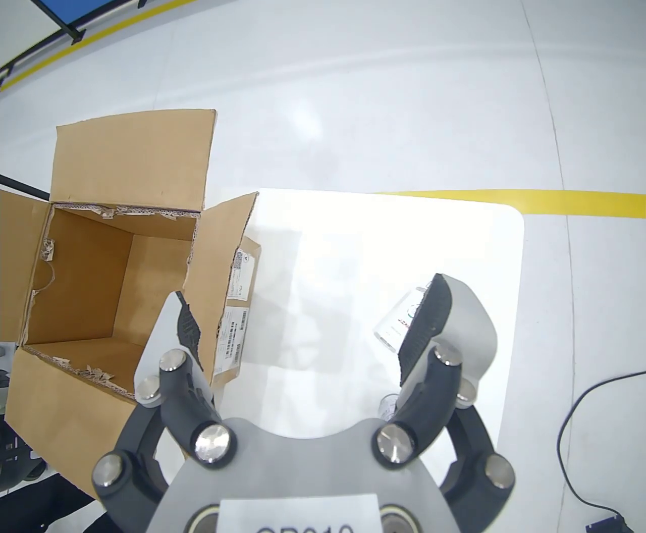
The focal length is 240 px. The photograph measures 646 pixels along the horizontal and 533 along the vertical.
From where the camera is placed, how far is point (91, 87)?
5.243ft

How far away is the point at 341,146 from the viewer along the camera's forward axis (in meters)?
1.07

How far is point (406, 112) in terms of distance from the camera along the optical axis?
3.364 ft

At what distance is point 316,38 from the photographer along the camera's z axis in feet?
3.98

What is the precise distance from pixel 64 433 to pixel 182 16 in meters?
2.37

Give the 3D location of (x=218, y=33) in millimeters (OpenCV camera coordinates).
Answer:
(-598, -1444, 1392)

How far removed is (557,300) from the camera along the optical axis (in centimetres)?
77.5

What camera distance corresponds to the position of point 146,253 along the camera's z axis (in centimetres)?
47.5

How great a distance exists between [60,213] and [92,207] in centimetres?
9.5

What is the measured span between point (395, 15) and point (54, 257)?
167.9 centimetres

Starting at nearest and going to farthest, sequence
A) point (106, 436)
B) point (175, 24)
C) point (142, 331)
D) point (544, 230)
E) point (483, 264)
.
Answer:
point (106, 436), point (483, 264), point (142, 331), point (544, 230), point (175, 24)

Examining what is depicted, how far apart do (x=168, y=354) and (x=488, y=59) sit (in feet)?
5.06

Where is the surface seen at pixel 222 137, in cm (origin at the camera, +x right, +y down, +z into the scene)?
(-48.0, -66.1, 122.6)

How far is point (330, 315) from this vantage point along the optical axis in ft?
1.27

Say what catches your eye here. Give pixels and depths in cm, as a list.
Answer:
- small white packet (396, 323): 32.7 cm

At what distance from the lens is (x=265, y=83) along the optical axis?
1236 millimetres

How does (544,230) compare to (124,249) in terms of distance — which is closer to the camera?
(124,249)

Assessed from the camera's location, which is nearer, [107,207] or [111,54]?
[107,207]
